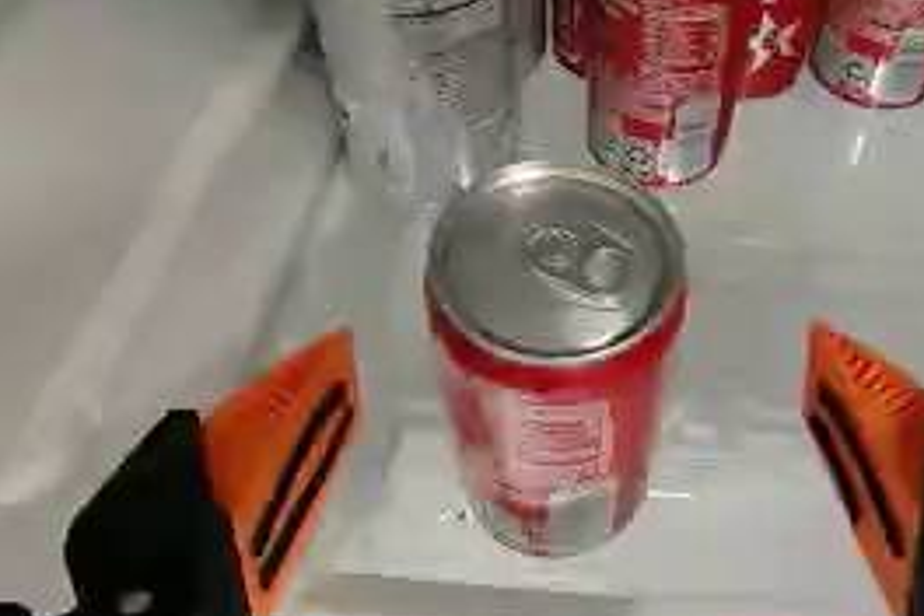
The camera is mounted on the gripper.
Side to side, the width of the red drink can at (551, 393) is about 1.9 in.
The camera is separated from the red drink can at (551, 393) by 6.5 in.
